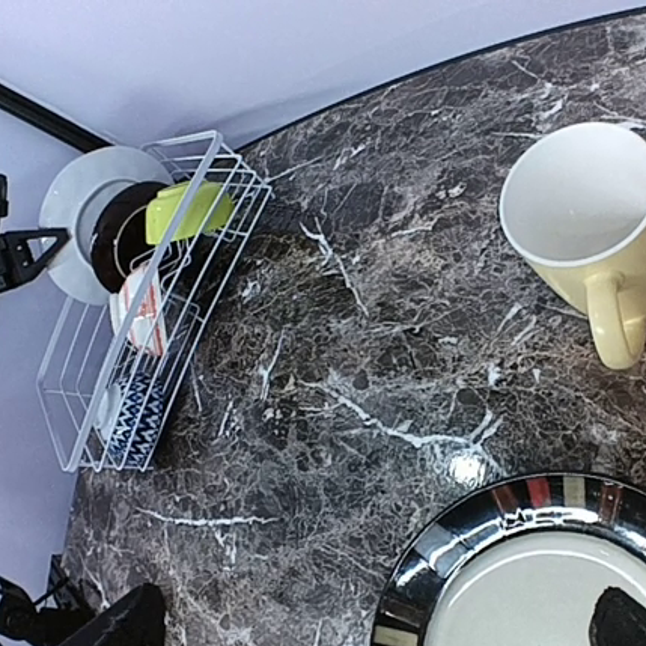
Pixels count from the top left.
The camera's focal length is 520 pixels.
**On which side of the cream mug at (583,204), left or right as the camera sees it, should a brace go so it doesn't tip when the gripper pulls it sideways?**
left

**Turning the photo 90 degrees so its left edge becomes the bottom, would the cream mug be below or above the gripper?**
above

